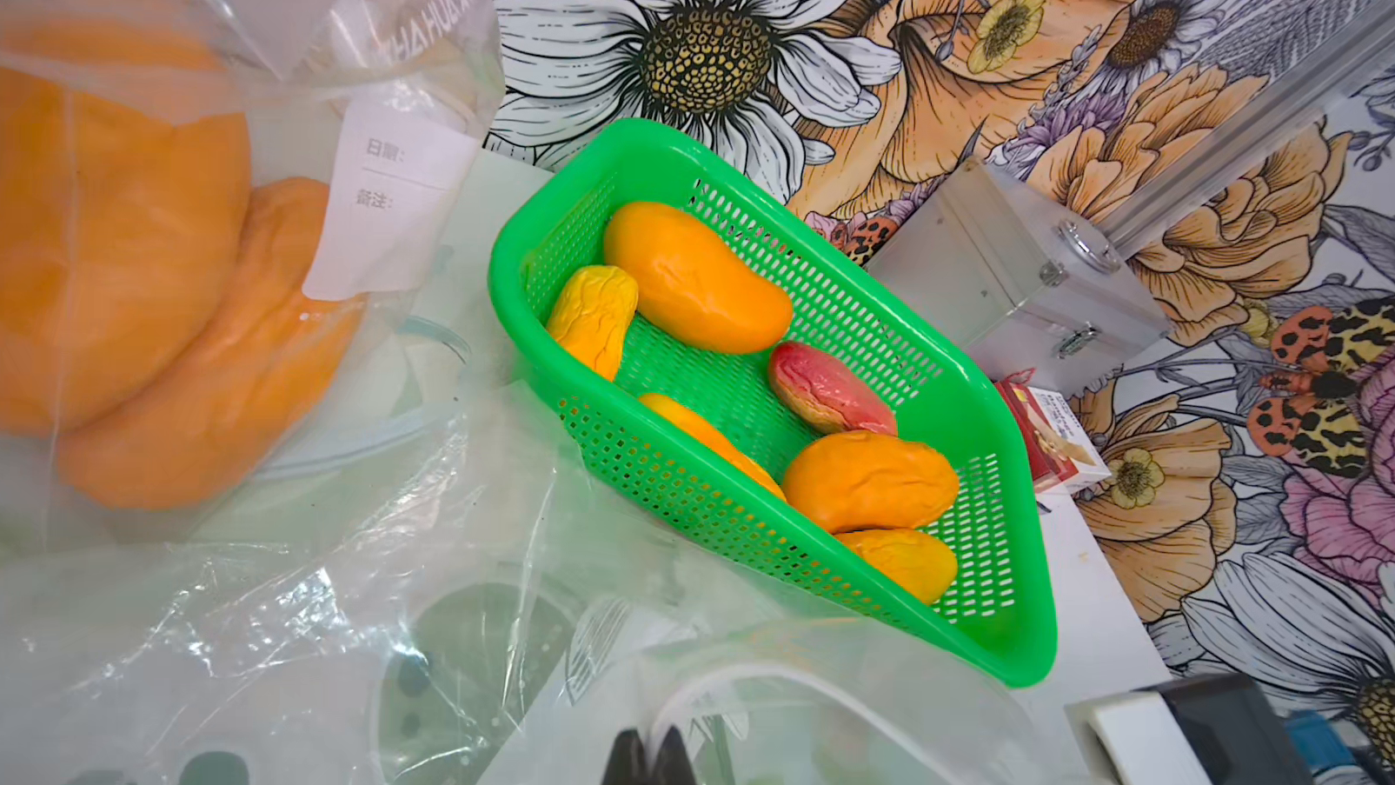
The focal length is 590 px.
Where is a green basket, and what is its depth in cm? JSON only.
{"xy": [987, 622], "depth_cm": 36.7}
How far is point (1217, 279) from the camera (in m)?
0.636
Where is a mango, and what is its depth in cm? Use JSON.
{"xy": [703, 296], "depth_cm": 41.7}
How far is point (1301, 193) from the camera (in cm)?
58.5
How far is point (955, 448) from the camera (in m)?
0.481
